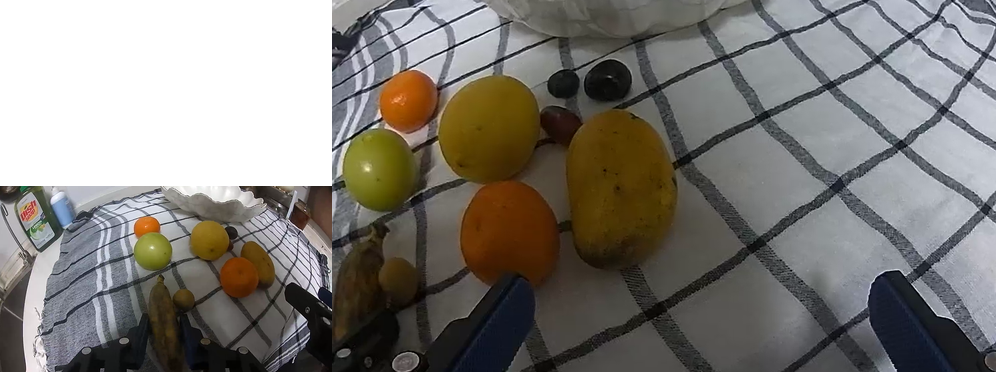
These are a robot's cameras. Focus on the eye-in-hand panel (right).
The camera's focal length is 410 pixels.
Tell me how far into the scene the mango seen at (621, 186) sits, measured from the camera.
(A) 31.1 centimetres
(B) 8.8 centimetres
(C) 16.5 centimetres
C
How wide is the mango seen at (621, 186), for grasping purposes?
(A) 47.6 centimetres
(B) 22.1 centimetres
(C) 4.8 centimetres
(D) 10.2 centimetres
C
